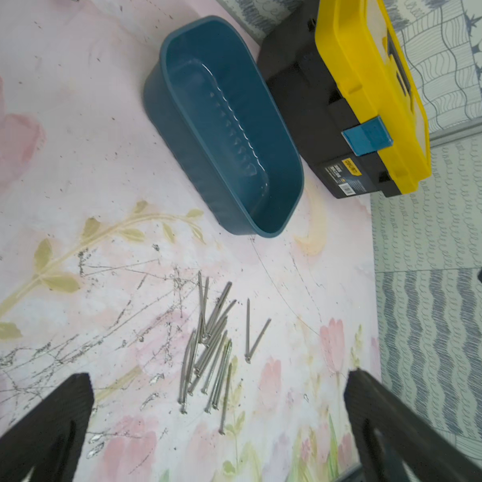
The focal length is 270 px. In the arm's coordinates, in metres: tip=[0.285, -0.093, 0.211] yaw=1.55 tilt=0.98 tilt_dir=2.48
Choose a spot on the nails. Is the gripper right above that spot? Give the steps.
Nails: pixel (209, 354)
Spot straight below the gripper: (71, 342)
Offset right in the picture ≈ 0.159 m
Offset up in the picture ≈ -0.025 m
Picture right, in the arm's axes = (cos(yaw), sin(yaw)) = (cos(1.55), sin(1.55)) = (0.021, 1.000)
Picture up, in the arm's axes = (-sin(yaw), cos(yaw)) = (-1.000, 0.021)
Move = offset right × picture right + offset up × picture up = 0.159 × (0.021, 1.000) + (-0.025) × (-1.000, 0.021) = (0.028, 0.158) m
Goal = tip + move = (0.285, -0.093) + (0.028, 0.158) = (0.313, 0.065) m
Length of the move = √(0.028² + 0.158²) = 0.160 m
Lined up (within 0.02 m)? 0.160 ≥ 0.02, so no
